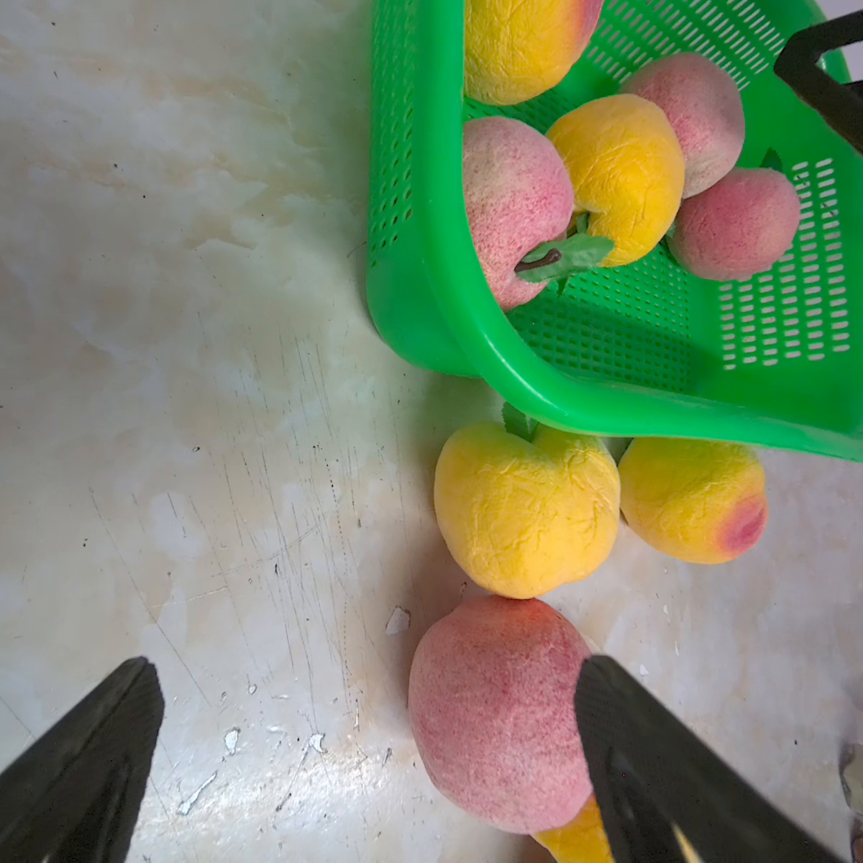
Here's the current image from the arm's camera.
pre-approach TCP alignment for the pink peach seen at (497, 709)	Right 0.047 meters, down 0.073 meters
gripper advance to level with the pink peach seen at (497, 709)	0.044 meters
